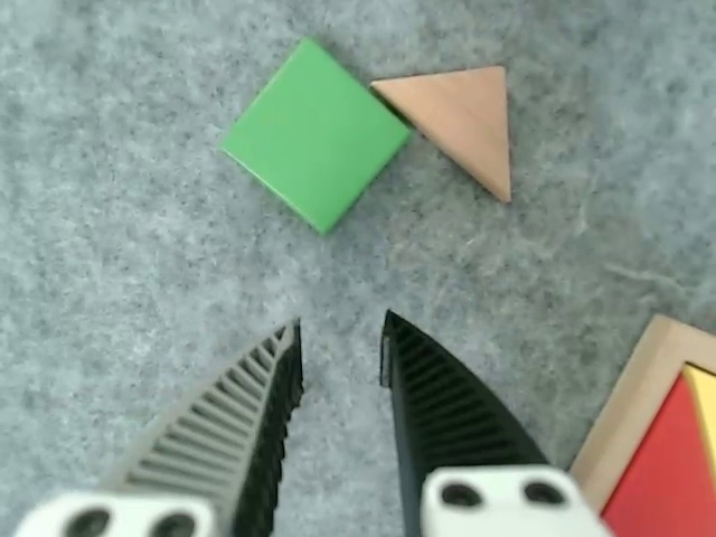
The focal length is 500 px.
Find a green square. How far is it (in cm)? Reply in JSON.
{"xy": [314, 137], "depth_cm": 12.6}
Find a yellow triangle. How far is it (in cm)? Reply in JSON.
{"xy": [702, 383], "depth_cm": 14.8}
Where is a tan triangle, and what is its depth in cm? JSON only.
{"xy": [459, 109], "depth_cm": 13.0}
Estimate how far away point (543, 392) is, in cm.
15.6
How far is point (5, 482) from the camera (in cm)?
14.9
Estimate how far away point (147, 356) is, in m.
0.14
